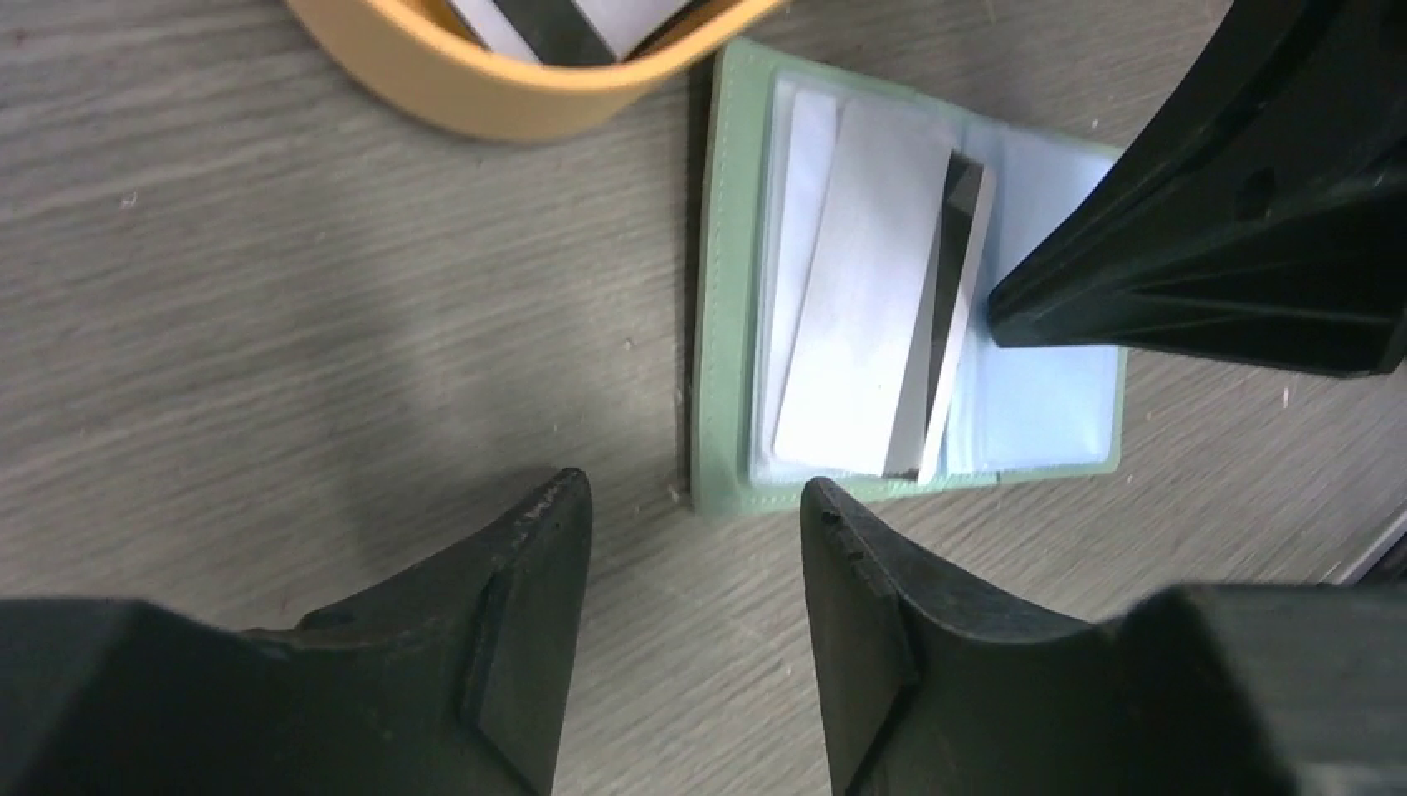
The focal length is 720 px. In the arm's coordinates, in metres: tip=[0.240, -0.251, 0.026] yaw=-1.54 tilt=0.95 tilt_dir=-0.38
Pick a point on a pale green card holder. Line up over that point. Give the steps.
Pale green card holder: pixel (749, 65)
Going straight down, the gripper lands at: (663, 480)
Error right in the picture ~ 0.015 m
Error up in the picture ~ 0.091 m
Picture right, in the arm's axes = (cos(yaw), sin(yaw)) = (cos(-1.54), sin(-1.54)) = (0.031, -1.000)
Picture up, in the arm's axes = (-sin(yaw), cos(yaw)) = (1.000, 0.031)
Move = error right * picture right + error up * picture up = 0.015 * (0.031, -1.000) + 0.091 * (1.000, 0.031) = (0.091, -0.012) m
Target = tip + move = (0.240, -0.251) + (0.091, -0.012) = (0.331, -0.263) m
Length of the move = sqrt(0.091**2 + (-0.012)**2) = 0.092 m
Already lined up (within 0.02 m)? 0.092 >= 0.02, so no
